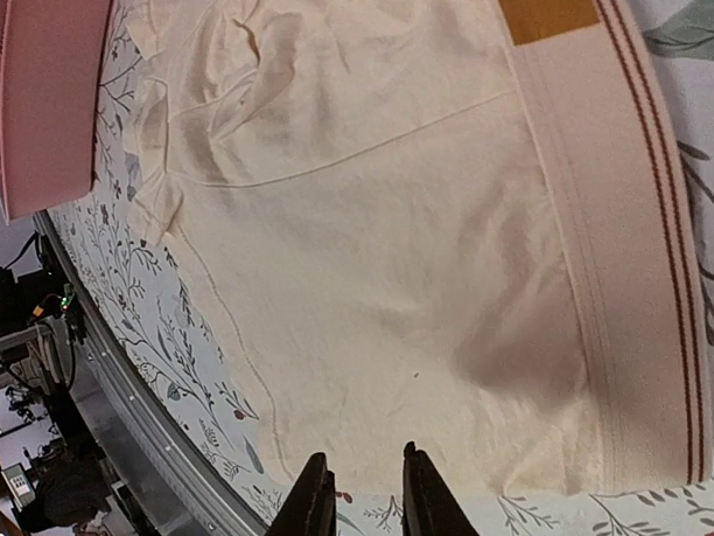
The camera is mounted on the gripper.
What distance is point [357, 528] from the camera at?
About 18.9 cm from the camera.
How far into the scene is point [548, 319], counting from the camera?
Approximately 10.5 cm.
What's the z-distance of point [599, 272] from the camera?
9.3 cm or so.
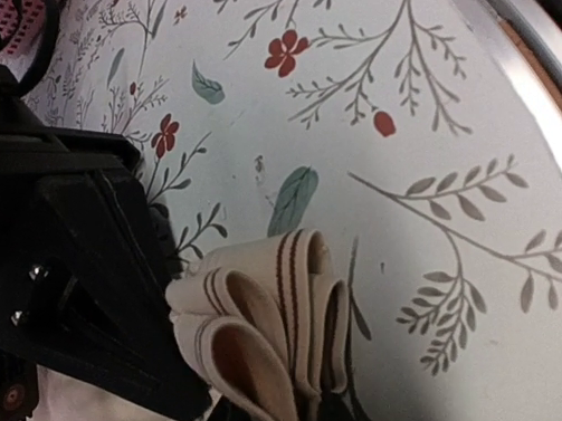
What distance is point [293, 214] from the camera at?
About 11.4 cm from the camera.
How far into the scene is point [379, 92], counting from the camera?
Approximately 10.5 cm.
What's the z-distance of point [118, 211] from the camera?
10.8 cm or so.
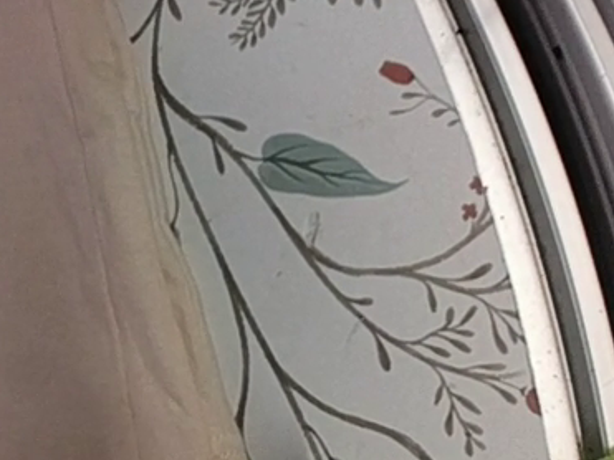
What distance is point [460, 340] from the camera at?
About 12.6 cm from the camera.
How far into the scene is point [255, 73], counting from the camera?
Approximately 13.6 cm.
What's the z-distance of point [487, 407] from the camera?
12.3 cm or so.
